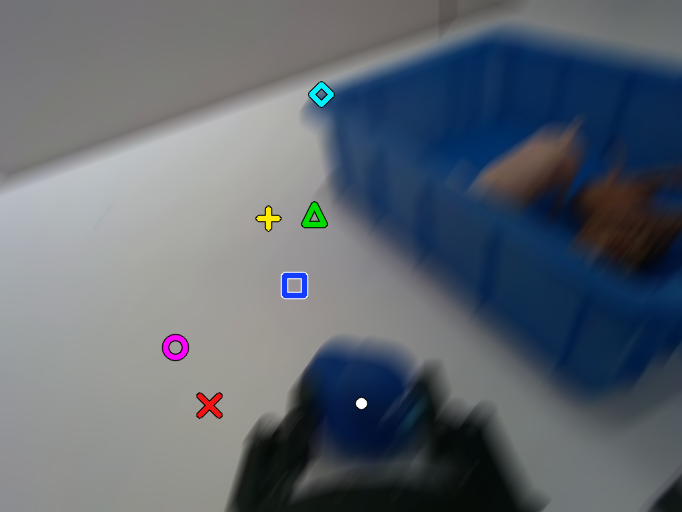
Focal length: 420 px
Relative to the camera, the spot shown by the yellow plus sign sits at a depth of 314 millimeters.
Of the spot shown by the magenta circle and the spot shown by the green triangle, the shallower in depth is the spot shown by the magenta circle.
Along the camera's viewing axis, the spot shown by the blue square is 257 millimeters out.
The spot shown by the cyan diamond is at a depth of 286 millimeters.
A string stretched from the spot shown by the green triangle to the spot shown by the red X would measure 152 millimeters.
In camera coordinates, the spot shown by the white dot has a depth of 158 millimeters.
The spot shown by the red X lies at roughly 204 millimeters from the camera.
